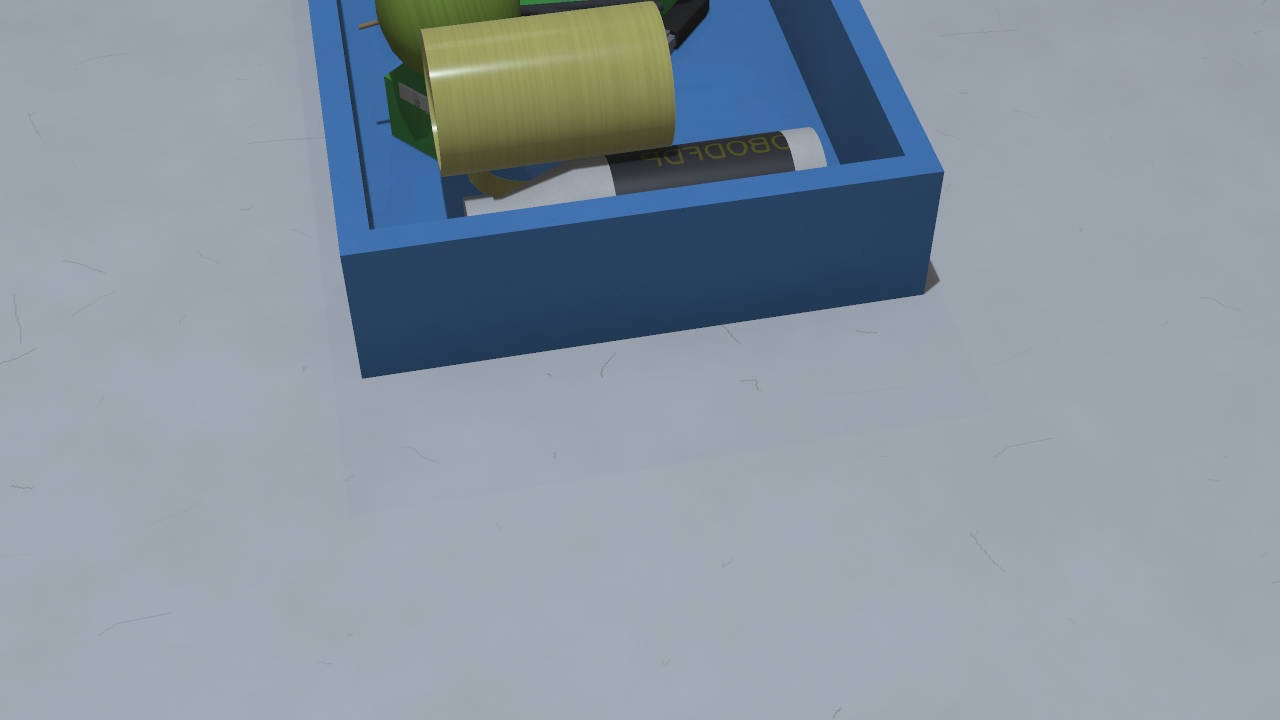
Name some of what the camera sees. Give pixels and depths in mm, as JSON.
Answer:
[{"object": "plug", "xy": [683, 20], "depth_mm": 915}]

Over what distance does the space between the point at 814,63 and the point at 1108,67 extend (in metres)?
0.165

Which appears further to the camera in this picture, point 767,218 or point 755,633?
point 767,218

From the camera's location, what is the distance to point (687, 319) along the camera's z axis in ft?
2.542

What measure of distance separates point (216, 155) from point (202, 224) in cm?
5.1

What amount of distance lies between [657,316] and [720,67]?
196 mm

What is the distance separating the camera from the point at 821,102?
871 millimetres

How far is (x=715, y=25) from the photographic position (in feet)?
3.059

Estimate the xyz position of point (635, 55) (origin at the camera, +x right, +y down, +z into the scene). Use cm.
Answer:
(-0.2, -13.3, 74.8)

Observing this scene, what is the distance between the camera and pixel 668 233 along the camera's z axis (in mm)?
734

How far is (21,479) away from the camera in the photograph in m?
0.721

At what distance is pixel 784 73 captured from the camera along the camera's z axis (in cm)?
90.3

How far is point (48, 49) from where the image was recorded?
0.924m

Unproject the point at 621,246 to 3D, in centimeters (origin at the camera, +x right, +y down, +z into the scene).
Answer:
(-0.8, -4.9, 73.4)

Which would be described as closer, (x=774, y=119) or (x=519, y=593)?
(x=519, y=593)

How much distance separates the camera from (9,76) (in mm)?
908

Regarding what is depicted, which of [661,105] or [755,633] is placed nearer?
[755,633]

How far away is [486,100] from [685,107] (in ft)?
0.561
